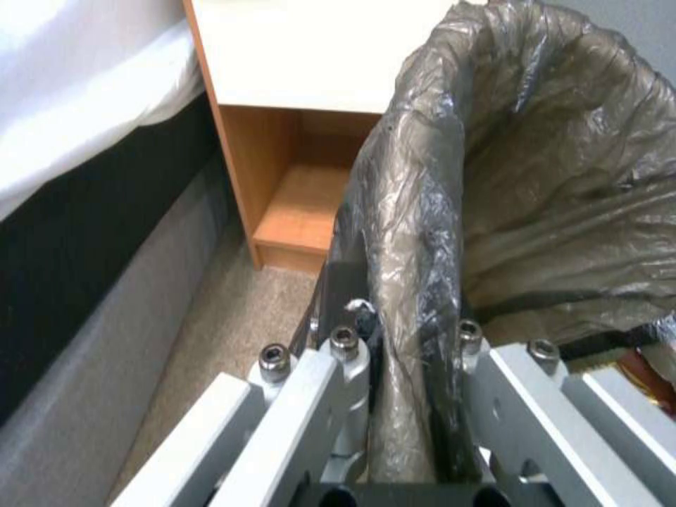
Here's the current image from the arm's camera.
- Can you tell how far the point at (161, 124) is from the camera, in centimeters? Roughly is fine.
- 48 cm
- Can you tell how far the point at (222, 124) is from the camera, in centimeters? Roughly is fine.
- 55 cm
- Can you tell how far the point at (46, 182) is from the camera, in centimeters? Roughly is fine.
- 34 cm
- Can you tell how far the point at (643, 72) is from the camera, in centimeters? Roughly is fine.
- 16 cm
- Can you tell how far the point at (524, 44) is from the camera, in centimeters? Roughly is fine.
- 16 cm
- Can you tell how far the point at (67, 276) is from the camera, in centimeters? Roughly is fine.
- 39 cm
